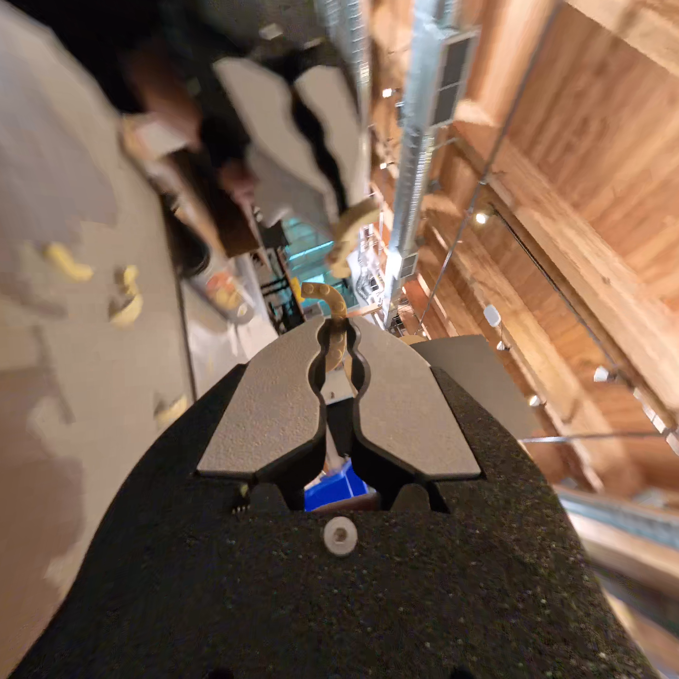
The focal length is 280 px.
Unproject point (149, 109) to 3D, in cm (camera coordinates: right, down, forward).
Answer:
(-12.4, -15.0, 18.6)

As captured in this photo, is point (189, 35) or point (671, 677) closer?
point (189, 35)

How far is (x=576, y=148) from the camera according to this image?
7.653 ft

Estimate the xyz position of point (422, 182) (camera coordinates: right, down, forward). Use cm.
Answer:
(100.3, -190.5, 346.0)

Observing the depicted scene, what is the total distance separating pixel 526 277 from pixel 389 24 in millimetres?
3654

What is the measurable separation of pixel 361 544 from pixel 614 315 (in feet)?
9.824

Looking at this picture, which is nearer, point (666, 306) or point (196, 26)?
point (196, 26)

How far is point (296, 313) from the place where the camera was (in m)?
4.910

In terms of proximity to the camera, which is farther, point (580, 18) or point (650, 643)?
point (650, 643)

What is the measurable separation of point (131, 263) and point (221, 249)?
13.42 inches

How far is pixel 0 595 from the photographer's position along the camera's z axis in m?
0.091

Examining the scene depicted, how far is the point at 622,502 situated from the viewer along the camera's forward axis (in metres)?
2.345

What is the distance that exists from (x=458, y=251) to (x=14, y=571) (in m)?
4.409

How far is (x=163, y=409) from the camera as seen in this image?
20.3 cm

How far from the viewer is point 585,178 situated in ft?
7.697

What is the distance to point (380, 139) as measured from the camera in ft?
15.760

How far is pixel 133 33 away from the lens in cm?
15.8
